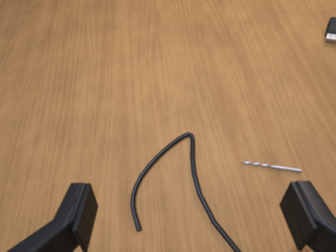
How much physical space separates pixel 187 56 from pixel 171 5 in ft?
0.382

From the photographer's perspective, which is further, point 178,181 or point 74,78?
point 74,78

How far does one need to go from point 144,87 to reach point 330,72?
21.6cm

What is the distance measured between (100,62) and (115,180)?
18.1 cm

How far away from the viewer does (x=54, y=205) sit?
261 millimetres

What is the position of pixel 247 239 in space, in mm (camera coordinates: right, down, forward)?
(69, 98, 211)

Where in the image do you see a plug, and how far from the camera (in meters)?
[330,30], 0.289 meters

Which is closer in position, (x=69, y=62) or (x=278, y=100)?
(x=278, y=100)

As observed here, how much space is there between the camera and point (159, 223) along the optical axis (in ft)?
0.759

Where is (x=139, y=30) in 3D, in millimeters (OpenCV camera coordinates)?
(-44, -145, 370)

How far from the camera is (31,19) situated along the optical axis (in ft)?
1.448

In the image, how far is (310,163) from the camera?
0.758 ft

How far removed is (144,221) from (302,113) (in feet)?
0.640

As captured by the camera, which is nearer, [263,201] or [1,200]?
[263,201]

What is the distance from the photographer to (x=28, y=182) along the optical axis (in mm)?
281

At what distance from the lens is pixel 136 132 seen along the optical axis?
0.934 ft

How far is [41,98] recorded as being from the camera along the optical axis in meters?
0.342

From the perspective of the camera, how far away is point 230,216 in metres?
0.222
